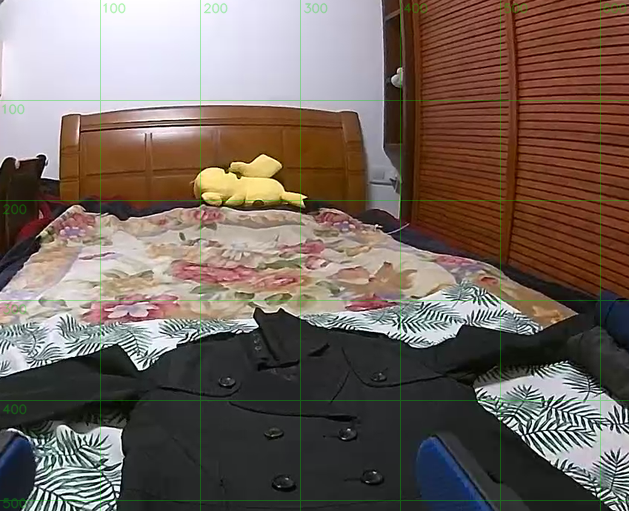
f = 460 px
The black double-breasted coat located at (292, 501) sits 0.38 m from the camera.
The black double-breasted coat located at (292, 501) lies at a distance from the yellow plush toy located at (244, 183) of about 1.71 m.
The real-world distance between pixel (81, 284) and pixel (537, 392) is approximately 1.05 m.
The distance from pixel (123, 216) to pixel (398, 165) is 1.45 m.
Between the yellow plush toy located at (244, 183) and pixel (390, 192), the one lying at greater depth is pixel (390, 192).
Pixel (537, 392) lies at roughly 0.63 m from the camera.
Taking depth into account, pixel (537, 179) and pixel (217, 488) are 1.23 m apart.
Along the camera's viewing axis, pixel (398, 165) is 2.42 m out.
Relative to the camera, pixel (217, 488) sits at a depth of 0.38 m.
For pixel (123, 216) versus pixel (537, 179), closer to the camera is pixel (537, 179).
